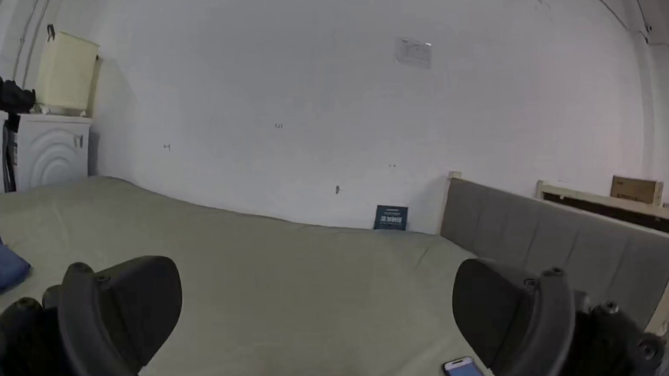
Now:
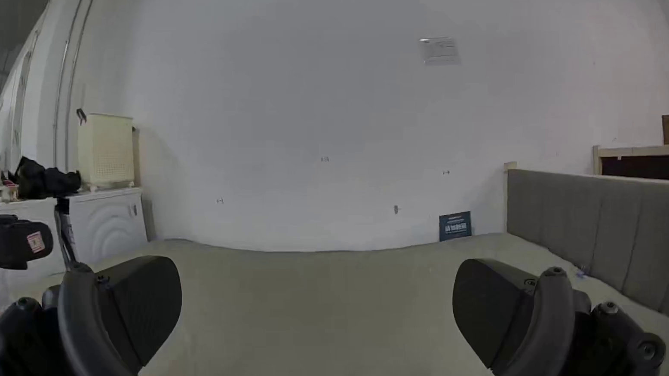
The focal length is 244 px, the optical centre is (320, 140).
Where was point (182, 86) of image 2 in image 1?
[156, 24]
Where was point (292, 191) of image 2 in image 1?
[240, 151]
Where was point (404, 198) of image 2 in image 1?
[347, 181]
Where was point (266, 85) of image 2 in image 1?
[239, 41]
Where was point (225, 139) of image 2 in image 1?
[186, 85]
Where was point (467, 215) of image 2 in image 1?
[404, 210]
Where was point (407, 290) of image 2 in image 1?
[335, 266]
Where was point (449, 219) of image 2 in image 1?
[386, 210]
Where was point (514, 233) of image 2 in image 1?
[446, 237]
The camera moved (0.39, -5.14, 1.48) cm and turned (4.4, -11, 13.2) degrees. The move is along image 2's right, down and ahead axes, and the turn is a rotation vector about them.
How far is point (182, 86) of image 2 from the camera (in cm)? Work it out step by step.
In image 1: (156, 24)
Lens distortion: too large to triangulate
Estimated depth ≈ 144.4 cm
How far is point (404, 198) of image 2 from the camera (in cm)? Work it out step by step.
In image 1: (347, 181)
Lens distortion: small
Corrected for the turn = (347, 181) rotated by (-4.4, 11, -13.2) degrees = (408, 189)
Shift in y = 189 - 198 = -9 px, too small to triangulate
Estimated depth ≈ 114.8 cm
